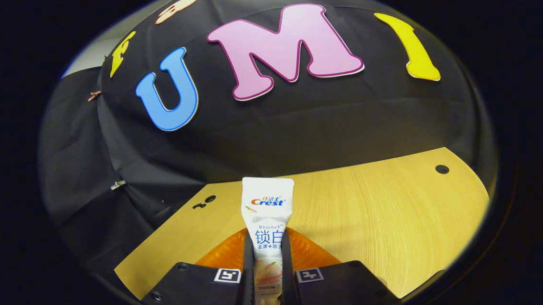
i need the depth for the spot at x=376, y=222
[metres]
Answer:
Roughly 0.23 metres from the viewpoint.
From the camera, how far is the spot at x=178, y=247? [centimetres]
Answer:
Approximately 31 centimetres.
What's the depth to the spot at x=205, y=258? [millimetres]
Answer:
About 73 millimetres from the camera.
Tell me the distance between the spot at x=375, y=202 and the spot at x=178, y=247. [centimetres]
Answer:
Looks like 56 centimetres.
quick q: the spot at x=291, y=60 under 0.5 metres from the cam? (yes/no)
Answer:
Yes.
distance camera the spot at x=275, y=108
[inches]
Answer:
That's 16 inches.
